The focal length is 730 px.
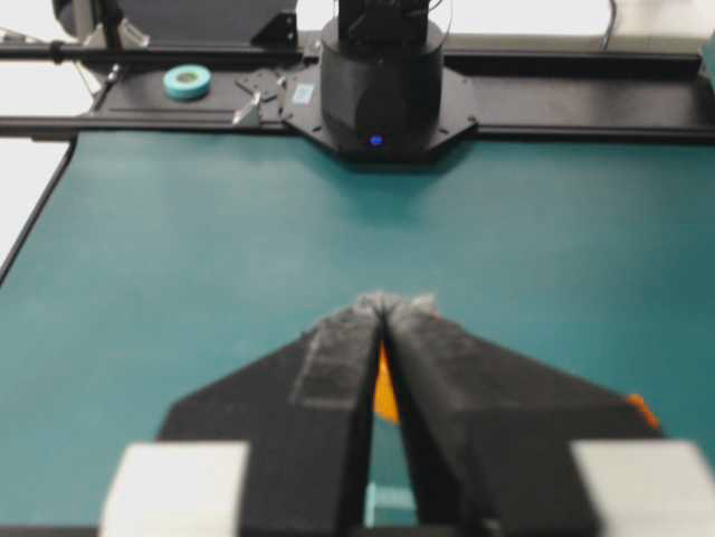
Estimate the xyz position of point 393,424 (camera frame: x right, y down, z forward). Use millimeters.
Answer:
(26, 94, 469)

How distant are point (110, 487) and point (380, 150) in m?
0.370

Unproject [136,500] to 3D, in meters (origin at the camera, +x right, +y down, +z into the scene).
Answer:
(-0.023, 0.024, 0.078)

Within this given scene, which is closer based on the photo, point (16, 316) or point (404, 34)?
point (16, 316)

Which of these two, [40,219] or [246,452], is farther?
[40,219]

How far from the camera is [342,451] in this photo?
84 millimetres

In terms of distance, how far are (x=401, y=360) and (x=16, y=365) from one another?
0.456 metres

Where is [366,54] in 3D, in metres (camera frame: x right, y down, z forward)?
(0.012, -0.200, 0.646)

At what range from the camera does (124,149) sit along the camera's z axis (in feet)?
2.297

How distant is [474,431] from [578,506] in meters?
0.016

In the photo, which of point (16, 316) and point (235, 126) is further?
point (235, 126)

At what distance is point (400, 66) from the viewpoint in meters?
0.640

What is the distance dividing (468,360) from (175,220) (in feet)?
1.780

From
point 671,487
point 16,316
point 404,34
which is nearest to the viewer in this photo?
point 671,487

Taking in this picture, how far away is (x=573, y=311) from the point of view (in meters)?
0.539

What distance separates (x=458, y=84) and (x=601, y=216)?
0.707ft

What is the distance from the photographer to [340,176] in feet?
2.179

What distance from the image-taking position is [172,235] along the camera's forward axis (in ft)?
1.995

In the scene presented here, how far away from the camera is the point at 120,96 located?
77.7 cm

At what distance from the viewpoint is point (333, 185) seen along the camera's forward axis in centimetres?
65.5

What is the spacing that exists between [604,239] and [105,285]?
0.403 meters

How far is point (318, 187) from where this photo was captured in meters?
0.652

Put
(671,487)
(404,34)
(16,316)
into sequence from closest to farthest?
(671,487) → (16,316) → (404,34)
